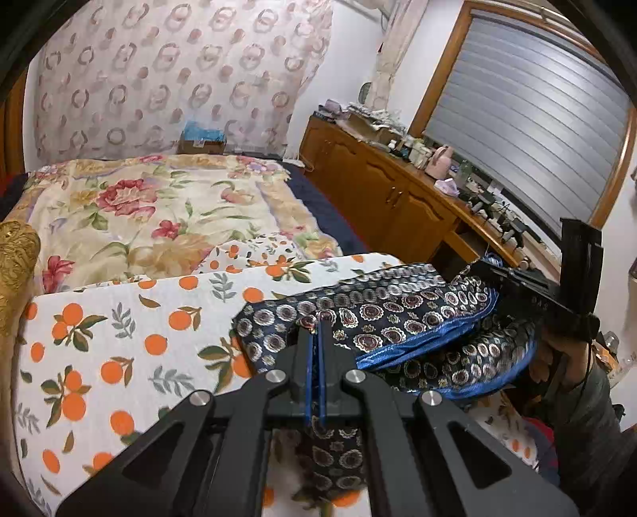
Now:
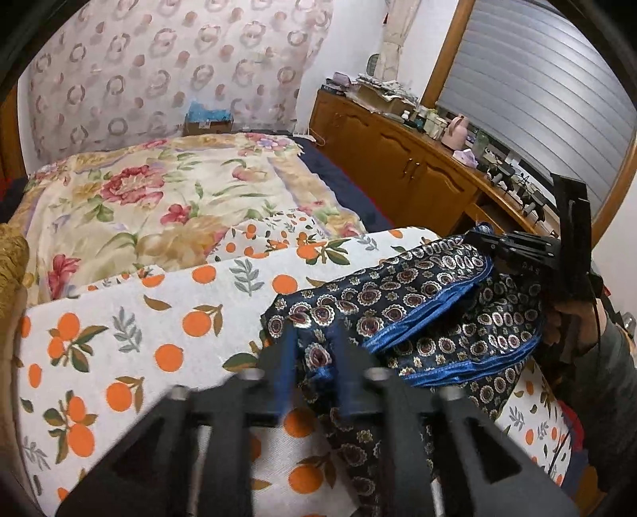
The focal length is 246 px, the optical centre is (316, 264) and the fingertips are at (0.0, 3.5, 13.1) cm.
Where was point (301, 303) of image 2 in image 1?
[264, 310]
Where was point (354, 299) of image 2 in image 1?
[308, 310]
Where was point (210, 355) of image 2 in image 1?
[189, 345]
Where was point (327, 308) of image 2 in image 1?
[286, 315]
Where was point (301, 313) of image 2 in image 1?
[264, 318]
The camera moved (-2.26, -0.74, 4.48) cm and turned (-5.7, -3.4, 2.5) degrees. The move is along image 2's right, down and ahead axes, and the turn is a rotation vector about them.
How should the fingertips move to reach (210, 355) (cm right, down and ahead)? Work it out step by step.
Match in image 1: (189, 345)
Lens distortion: too large to triangulate
Estimated depth ≈ 14.8 cm
Right of the camera ≈ -7.2 cm
Down from the camera ≈ 6.2 cm
From the fingertips = (right, down, depth) − fingertips = (-7.2, 6.2, 14.8) − (0.0, 3.5, 13.1) = (-7.2, 2.7, 1.7) cm
Between the fingers? no
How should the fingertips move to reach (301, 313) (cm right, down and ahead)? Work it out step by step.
Match in image 1: (264, 318)
Lens distortion: too large to triangulate
Estimated depth ≈ 15.8 cm
Right of the camera = (x − centre x) × depth / focal length = (301 − 316) × 15.8 / 246 = -1.0 cm
Down from the camera = (y − centre y) × depth / focal length = (313 − 264) × 15.8 / 246 = 3.1 cm
From the fingertips = (right, down, depth) − fingertips = (-1.0, 3.1, 15.8) − (0.0, 3.5, 13.1) = (-1.0, -0.4, 2.7) cm
Between the fingers? no
